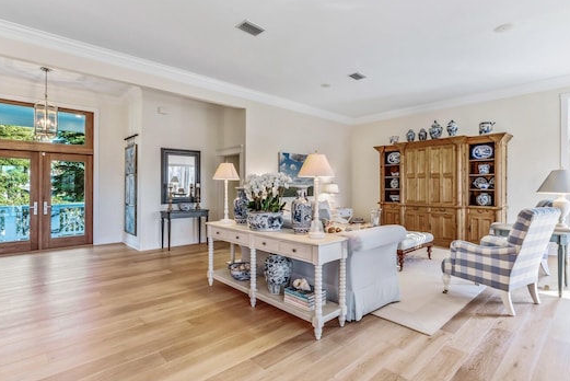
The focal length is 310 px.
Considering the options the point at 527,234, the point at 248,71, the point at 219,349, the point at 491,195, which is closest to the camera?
the point at 219,349

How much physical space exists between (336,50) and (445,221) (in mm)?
4013

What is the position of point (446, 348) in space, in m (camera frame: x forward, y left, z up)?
(2.40, -1.25, -1.22)

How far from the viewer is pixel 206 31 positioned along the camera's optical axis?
3647mm

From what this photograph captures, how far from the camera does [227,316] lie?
9.79ft

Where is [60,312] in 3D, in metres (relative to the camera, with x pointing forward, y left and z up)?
(3.08, 2.21, -1.20)

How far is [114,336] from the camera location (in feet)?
8.56

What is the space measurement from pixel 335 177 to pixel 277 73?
11.6ft

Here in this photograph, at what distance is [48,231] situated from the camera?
6040mm

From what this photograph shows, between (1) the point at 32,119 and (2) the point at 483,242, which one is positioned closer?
(2) the point at 483,242

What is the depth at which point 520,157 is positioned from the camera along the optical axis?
18.5 ft

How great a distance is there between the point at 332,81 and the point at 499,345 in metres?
4.42

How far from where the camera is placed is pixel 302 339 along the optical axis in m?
2.55

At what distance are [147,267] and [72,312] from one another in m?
1.66

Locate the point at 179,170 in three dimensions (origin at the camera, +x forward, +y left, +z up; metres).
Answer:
(6.48, 2.20, 0.43)

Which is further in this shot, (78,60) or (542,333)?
(78,60)

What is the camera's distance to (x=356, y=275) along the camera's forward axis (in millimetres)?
2885

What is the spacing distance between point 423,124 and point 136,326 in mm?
6651

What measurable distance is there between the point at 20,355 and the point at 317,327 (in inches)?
88.7

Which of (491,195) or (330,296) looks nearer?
(330,296)

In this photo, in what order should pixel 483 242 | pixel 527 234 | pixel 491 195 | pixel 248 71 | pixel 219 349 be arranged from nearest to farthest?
pixel 219 349, pixel 527 234, pixel 483 242, pixel 248 71, pixel 491 195

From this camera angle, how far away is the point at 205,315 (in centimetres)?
301

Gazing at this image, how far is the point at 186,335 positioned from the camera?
103 inches
